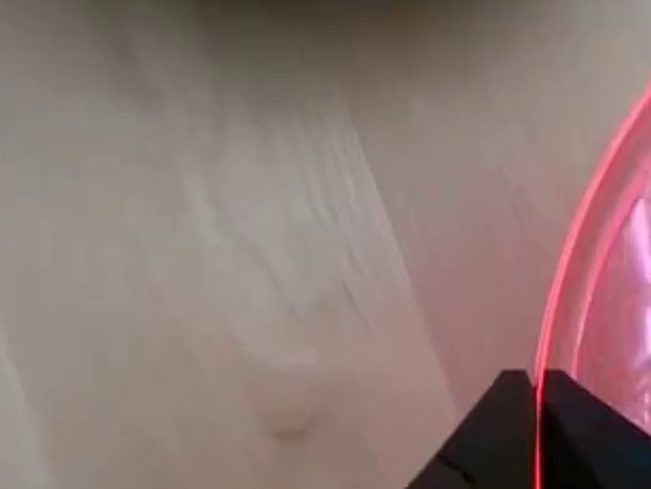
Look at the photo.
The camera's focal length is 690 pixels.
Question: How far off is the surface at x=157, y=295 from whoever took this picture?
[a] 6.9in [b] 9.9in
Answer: a

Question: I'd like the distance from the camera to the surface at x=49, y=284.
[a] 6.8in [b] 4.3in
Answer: a

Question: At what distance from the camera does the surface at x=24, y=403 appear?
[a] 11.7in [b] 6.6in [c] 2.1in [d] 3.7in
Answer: b

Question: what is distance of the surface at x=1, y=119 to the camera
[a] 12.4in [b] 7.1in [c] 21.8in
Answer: b

